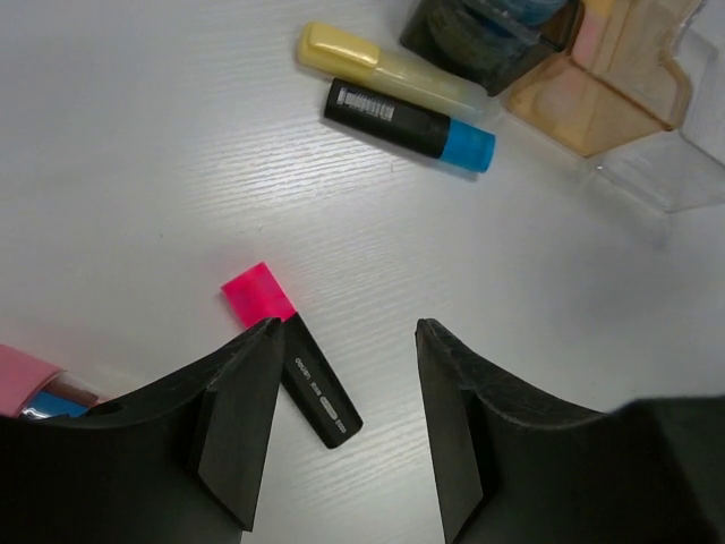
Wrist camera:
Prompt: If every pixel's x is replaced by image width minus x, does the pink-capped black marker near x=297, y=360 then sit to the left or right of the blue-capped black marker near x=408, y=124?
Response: Right.

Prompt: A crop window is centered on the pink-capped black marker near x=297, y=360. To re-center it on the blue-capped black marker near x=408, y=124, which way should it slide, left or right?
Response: Right.

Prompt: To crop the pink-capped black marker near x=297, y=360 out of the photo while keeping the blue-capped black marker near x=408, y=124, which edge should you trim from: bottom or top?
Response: Bottom.

